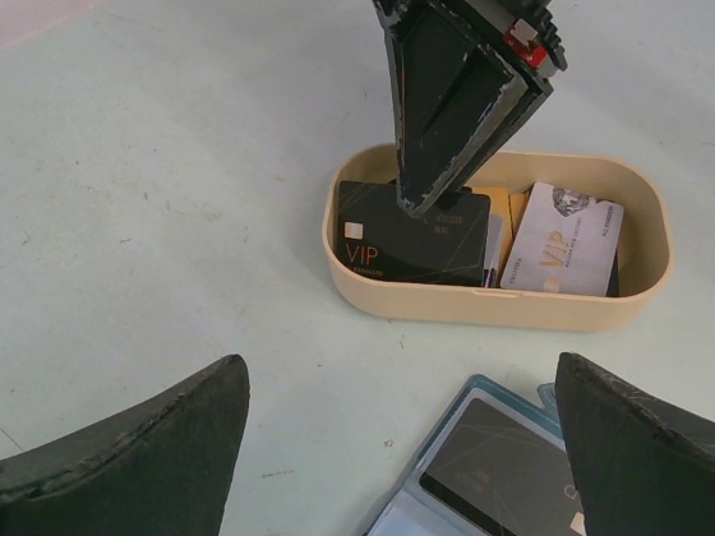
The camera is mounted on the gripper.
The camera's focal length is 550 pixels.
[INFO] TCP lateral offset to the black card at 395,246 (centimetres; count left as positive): 0.5
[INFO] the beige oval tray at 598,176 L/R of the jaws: right
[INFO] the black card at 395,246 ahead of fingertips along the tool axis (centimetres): 13.5
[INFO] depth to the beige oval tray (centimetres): 33.1
